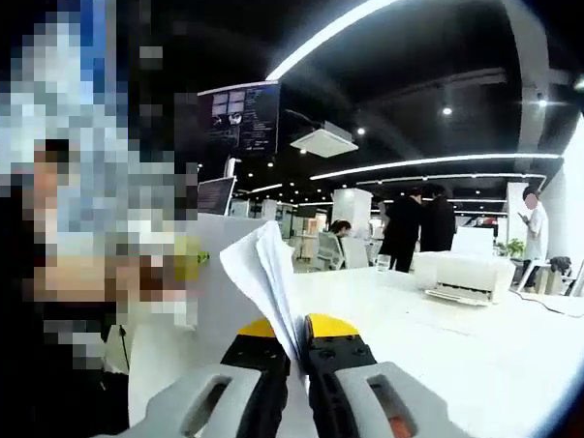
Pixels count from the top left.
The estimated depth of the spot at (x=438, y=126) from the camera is 252 cm.
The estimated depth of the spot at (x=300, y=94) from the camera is 257 cm.
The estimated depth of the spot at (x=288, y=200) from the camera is 577 cm.
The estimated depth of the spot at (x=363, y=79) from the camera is 208 cm.
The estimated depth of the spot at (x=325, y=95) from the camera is 253 cm.
